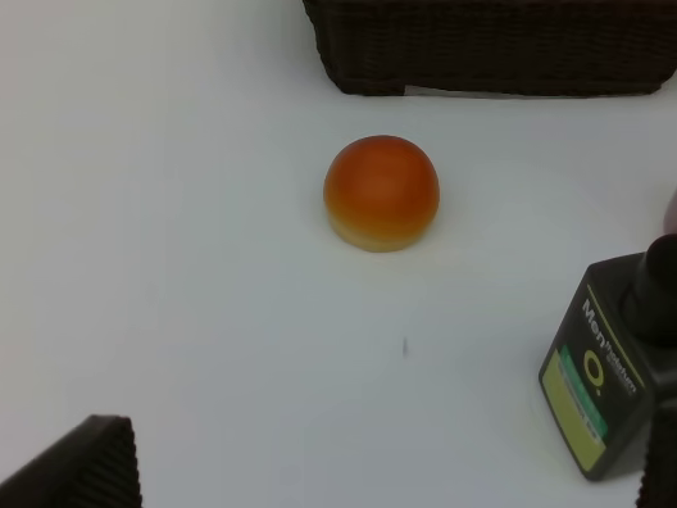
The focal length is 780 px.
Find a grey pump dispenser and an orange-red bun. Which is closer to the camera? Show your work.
Grey pump dispenser: pixel (637, 379), depth ~ 30.6 cm
Orange-red bun: pixel (382, 191), depth ~ 42.1 cm
Depths: 30.6 < 42.1
Closer to the camera: grey pump dispenser
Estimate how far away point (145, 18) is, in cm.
57.0
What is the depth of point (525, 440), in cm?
38.6
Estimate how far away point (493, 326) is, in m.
0.425
